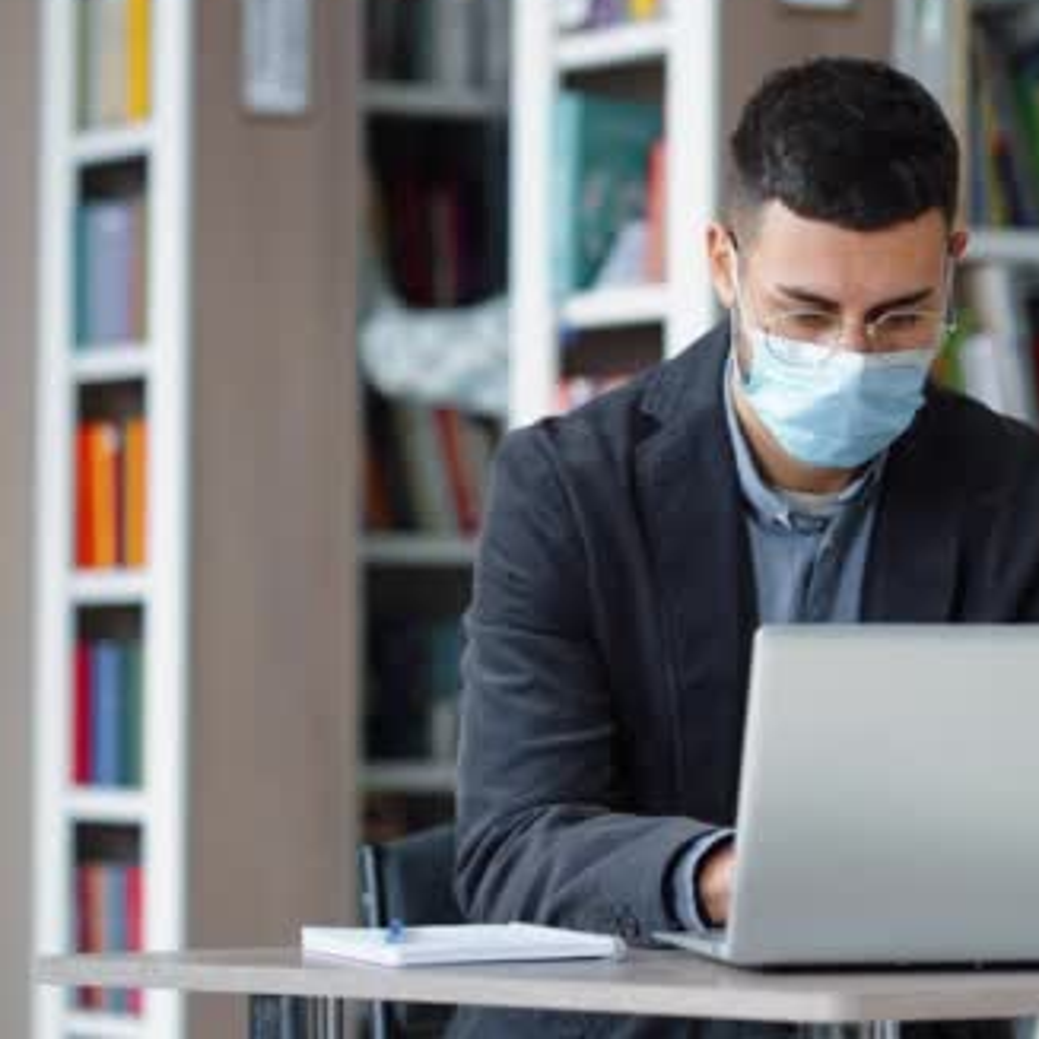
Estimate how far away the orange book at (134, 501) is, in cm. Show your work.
Edges: (135, 416), (134, 567)
True size ≈ 25.1 cm
Apparent size = √((135 - 134)² + (567 - 416)²) = 151 px
Focal length ≈ 3260 px
Depth = focal length · true size / apparent size = 3260 · 25.1 / 151 = 541.9 cm
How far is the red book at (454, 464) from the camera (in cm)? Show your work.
Edges: (449, 409), (475, 529)
True size ≈ 22.3 cm
Apparent size = √((475 - 449)² + (529 - 409)²) = 123 px
Depth = focal length · true size / apparent size = 3260 · 22.3 / 123 = 591.0 cm
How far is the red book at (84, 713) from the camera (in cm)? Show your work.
Edges: (83, 639), (82, 785)
True size ≈ 24.6 cm
Apparent size = √((83 - 82)² + (785 - 639)²) = 146 px
Depth = focal length · true size / apparent size = 3260 · 24.6 / 146 = 549.3 cm
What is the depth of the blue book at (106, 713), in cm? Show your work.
Edges: (108, 640), (108, 786)
True size ≈ 24.5 cm
Apparent size = 786 - 640 = 146 px
Depth = focal length · true size / apparent size = 3260 · 24.5 / 146 = 547.1 cm
